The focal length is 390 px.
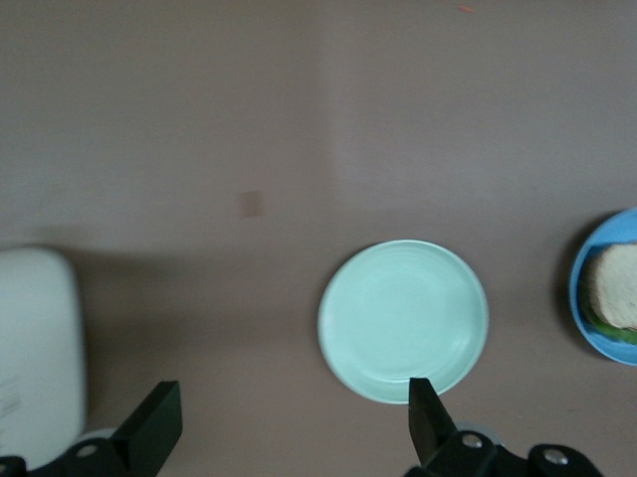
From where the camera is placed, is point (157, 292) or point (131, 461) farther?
point (157, 292)

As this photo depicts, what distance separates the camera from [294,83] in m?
0.449

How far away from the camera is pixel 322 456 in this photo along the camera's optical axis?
1.604 ft

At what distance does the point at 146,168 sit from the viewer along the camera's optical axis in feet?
1.470

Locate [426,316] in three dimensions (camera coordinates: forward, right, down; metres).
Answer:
(0.472, 0.128, 0.091)

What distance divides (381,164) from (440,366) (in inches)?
10.16

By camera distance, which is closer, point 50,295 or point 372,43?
point 50,295

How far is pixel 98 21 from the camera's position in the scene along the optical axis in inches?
17.00

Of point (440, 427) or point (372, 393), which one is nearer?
point (440, 427)

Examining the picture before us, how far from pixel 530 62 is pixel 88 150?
534 mm

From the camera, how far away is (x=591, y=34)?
46.2cm

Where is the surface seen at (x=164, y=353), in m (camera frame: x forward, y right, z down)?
(0.468, -0.191, 0.135)

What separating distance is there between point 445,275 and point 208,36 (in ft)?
1.294

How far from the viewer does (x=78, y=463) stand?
0.321ft

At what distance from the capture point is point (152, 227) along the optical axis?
0.454 m

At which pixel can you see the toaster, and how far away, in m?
(36, 347), 0.366 m

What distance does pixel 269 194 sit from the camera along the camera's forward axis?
0.458 m

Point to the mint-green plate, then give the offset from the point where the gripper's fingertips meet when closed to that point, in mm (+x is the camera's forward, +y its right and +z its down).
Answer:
(403,318), offset (307, 110, 31)

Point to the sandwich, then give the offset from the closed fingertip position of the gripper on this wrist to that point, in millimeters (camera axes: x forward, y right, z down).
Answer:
(615, 289), offset (290, 360, -6)

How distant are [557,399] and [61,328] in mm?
603
